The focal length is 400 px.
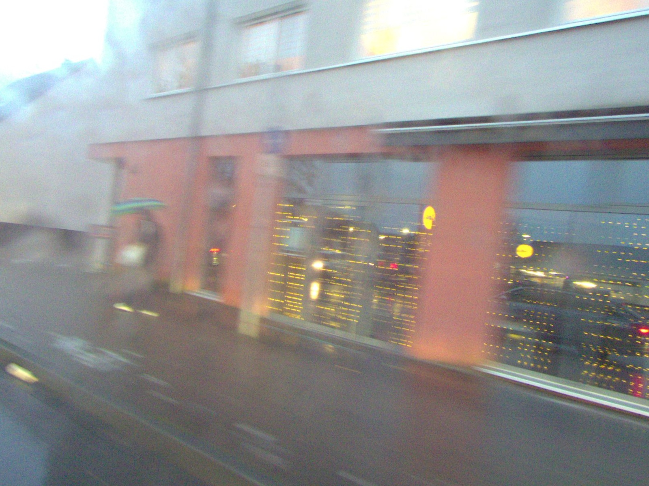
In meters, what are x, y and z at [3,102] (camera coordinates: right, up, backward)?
(-14.28, 6.00, -17.65)

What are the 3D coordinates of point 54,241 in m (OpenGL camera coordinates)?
(-12.84, 0.06, -18.81)

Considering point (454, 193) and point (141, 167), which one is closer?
point (454, 193)

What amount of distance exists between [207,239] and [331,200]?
3.28m

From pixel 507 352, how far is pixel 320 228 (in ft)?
11.3

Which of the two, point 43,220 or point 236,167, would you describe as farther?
point 43,220

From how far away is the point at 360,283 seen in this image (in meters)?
6.48

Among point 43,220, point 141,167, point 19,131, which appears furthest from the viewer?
point 43,220

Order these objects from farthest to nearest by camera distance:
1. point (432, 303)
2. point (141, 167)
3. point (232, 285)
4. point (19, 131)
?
1. point (19, 131)
2. point (141, 167)
3. point (232, 285)
4. point (432, 303)

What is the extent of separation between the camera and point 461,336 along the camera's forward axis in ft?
17.8

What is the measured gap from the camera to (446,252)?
18.6 feet

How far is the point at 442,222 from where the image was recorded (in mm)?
5760

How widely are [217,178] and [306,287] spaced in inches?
131

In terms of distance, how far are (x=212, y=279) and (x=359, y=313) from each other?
10.5 ft

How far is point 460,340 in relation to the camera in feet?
17.8

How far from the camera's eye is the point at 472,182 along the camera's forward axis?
5.56 meters

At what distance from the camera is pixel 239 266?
25.5 feet

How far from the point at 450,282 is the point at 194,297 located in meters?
5.39

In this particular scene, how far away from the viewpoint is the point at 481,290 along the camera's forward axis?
17.6 ft

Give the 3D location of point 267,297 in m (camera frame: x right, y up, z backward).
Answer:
(-1.07, -1.00, -7.53)

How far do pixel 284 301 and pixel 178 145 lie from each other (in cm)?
441

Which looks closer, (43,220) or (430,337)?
(430,337)

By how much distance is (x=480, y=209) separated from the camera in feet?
18.0
